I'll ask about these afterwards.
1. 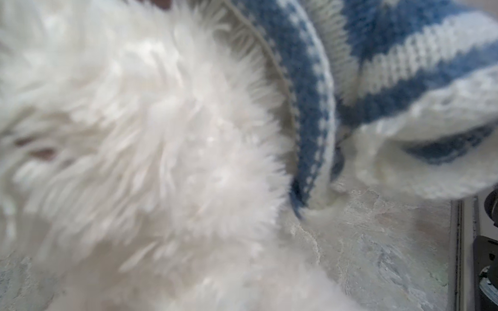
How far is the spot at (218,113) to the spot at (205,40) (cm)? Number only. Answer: 1.7
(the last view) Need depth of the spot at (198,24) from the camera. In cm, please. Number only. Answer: 6.5
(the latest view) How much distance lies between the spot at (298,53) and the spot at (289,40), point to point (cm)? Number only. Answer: 0.4
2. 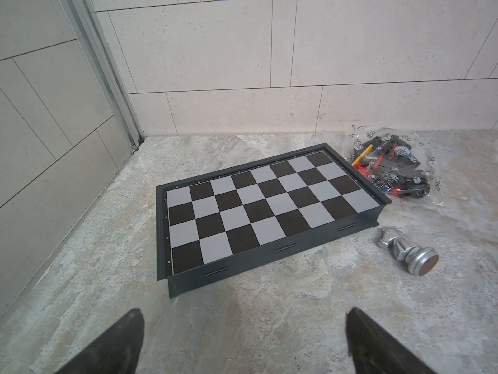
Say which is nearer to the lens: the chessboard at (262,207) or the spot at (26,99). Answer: chessboard at (262,207)
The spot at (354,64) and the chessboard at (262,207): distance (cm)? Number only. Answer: 31.6
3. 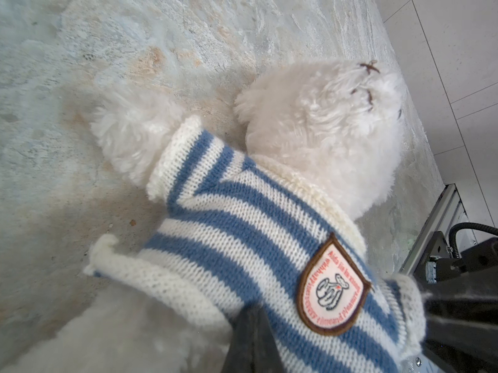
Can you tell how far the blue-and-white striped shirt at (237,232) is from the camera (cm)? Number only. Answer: 8.9
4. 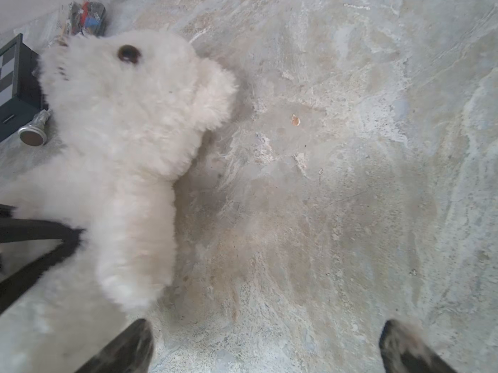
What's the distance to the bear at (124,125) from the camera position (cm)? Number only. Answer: 18.6
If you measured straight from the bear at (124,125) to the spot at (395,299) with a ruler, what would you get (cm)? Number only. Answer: 22.4
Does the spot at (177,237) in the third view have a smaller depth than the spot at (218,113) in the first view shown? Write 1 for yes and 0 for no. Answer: 0
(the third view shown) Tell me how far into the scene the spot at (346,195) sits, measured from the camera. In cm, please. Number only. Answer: 12.0
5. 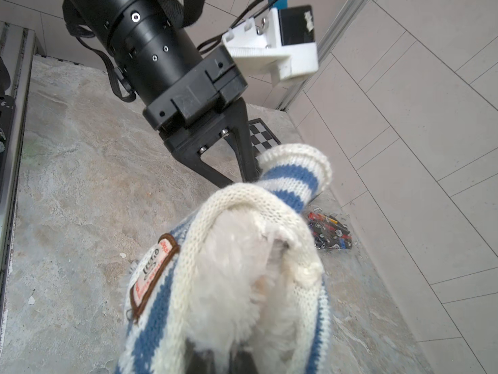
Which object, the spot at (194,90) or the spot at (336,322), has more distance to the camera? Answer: spot at (336,322)
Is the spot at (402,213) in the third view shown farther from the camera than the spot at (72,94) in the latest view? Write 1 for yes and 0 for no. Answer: 0
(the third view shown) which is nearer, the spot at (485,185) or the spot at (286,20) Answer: spot at (286,20)
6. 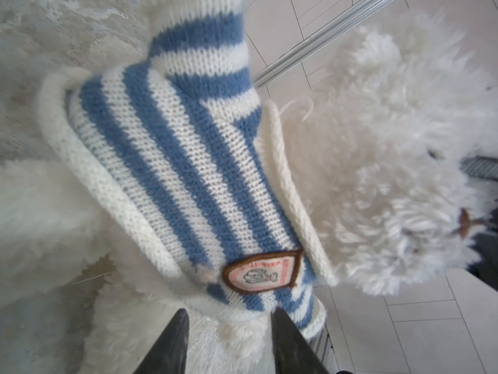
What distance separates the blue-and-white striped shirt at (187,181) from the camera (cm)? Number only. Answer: 7.7
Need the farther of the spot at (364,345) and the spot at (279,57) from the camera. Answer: spot at (279,57)
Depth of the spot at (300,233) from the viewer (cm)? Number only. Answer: 8.7
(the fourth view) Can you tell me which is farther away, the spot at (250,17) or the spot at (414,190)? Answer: spot at (250,17)
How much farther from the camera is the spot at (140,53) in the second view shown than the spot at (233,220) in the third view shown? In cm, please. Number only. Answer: 30.1
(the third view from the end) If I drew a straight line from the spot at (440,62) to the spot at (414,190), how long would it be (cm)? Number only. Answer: 10.7
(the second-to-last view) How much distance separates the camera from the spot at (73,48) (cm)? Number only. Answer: 49.3
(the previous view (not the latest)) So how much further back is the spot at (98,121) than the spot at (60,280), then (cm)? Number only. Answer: 16.0
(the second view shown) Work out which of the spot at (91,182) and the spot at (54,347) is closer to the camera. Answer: spot at (54,347)
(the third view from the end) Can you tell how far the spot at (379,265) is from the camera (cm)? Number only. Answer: 16.6
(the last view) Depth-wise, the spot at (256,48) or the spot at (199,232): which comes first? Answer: spot at (199,232)
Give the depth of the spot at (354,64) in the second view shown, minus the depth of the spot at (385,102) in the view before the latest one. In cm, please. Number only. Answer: -25.9
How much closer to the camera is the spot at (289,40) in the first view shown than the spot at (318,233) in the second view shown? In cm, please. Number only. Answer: 15.1
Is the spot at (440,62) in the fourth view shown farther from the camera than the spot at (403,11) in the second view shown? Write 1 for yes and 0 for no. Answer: 0
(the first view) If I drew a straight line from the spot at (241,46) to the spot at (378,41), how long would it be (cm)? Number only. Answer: 3.3
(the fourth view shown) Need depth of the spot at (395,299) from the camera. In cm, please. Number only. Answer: 15.6
